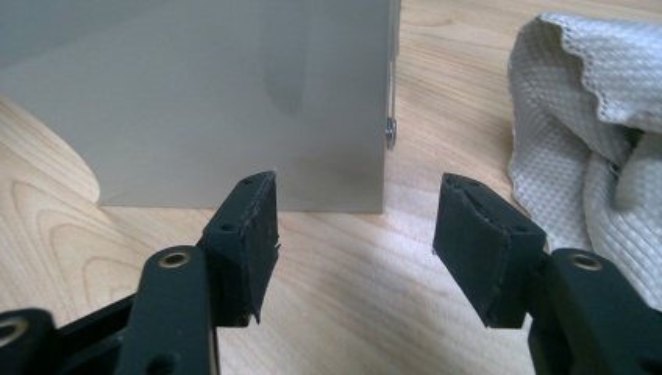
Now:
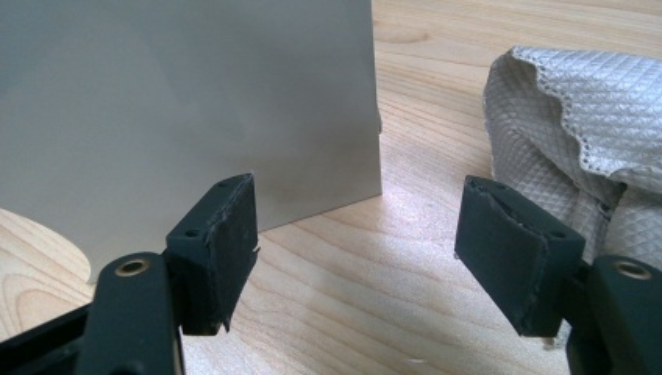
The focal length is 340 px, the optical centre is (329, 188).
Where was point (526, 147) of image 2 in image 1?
[543, 116]
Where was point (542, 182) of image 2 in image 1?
[556, 148]
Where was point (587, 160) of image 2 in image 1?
[605, 112]
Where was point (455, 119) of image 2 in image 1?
[475, 93]
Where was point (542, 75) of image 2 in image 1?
[567, 36]
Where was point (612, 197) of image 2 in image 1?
[622, 156]
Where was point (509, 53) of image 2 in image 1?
[537, 19]
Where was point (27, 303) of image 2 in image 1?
[60, 236]
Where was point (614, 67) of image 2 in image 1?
[632, 29]
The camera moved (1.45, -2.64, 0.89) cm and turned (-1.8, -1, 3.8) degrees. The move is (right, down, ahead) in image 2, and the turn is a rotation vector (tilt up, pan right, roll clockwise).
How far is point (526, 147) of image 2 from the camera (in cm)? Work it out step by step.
Same point in image 1: (543, 116)
Lens distortion: small
With the camera's turn undone = (543, 116) rotated by (1.8, 1, -3.8) degrees = (547, 89)
Parallax in y = 89 - 147 = -58 px
Pixels from centre = 89 - 188 = -99 px
Depth = (focal length · move down - pixels from centre · move ahead) / parallax = (340 · (-2.64) - (-99) · 0.89) / (-58) = (-897.6 - (-88.11)) / (-58) = -809.49 / (-58) = 14.0 cm
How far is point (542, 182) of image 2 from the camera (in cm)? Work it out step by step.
Same point in image 1: (556, 148)
Lens distortion: small
With the camera's turn undone = (556, 148) rotated by (1.8, 1, -3.8) degrees = (562, 121)
Parallax in y = 121 - 182 = -61 px
Pixels from centre = 121 - 188 = -67 px
Depth = (focal length · move down - pixels from centre · move ahead) / parallax = (340 · (-2.64) - (-67) · 0.89) / (-61) = (-897.6 - (-59.63)) / (-61) = -837.97 / (-61) = 13.7 cm
